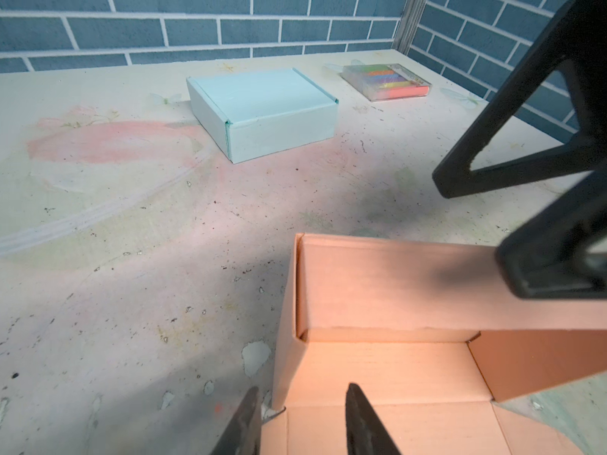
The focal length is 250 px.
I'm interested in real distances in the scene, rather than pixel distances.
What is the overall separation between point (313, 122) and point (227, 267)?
0.688 feet

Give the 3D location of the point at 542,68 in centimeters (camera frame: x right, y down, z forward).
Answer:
(9.3, -5.8, 10.6)

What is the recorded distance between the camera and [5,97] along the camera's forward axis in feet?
1.031

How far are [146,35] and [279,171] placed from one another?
347 millimetres

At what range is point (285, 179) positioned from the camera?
0.291m

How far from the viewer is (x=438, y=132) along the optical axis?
1.395 feet

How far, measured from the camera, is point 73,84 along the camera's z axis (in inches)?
13.90

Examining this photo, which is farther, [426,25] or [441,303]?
[426,25]

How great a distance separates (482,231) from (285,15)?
1.709ft

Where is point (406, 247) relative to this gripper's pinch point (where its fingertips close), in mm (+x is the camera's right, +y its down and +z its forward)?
(43, -50, 13)

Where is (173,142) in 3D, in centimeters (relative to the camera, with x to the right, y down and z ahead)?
(-15.2, -9.1, 30.4)

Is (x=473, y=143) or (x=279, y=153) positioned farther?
(x=279, y=153)

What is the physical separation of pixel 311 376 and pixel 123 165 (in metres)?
0.265

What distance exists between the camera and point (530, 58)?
0.107 m

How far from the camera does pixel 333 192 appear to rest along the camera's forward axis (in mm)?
288

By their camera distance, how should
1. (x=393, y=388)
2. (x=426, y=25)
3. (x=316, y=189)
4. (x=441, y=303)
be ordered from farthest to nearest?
(x=426, y=25) → (x=316, y=189) → (x=393, y=388) → (x=441, y=303)

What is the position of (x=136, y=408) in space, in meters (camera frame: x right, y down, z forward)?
(-0.096, 0.097, 0.139)

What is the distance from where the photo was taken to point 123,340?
161 millimetres

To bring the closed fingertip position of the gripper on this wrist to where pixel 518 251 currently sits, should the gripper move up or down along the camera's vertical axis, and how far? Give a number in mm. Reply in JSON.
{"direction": "up", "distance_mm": 53}

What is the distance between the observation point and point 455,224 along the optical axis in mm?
285

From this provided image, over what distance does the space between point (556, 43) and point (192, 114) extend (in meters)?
0.353

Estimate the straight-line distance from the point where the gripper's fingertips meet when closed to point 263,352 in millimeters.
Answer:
86

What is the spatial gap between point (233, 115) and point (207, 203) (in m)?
0.095

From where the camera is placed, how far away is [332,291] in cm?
8.4

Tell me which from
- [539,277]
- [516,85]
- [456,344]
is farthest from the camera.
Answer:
[456,344]

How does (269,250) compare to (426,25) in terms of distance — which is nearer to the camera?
(269,250)

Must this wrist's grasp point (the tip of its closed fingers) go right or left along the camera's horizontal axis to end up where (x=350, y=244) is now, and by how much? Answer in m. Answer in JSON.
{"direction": "right", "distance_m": 0.020}
